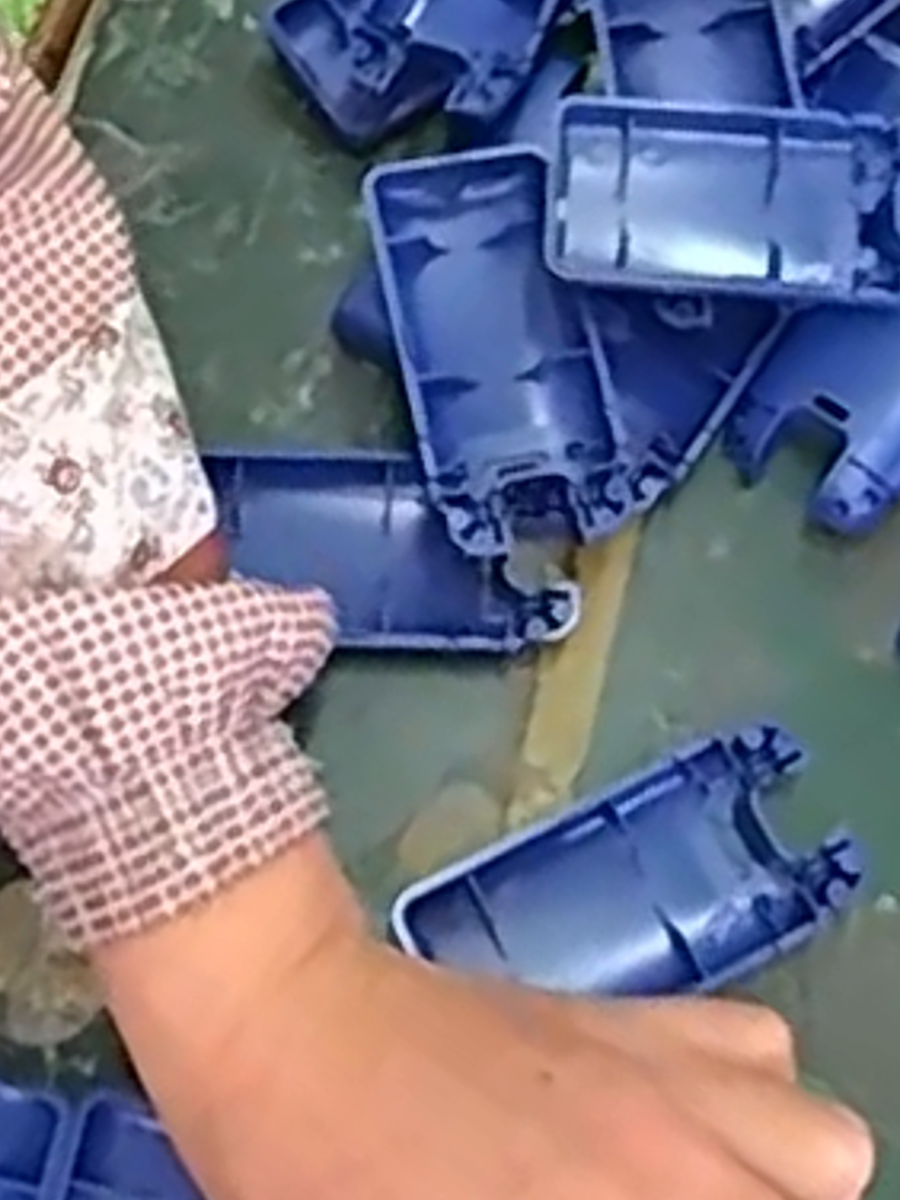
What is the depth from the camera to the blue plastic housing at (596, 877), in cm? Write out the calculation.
Edges: (404, 949), (802, 754)
Physical size across the view ≈ 9.2 cm
Size in the image = √((802 − 404)² + (949 − 754)²) = 443 px
Focal length ≈ 1790 px
Depth = focal length × physical size ÷ size in the image = 1790 × 9.2 ÷ 443 = 37.2 cm
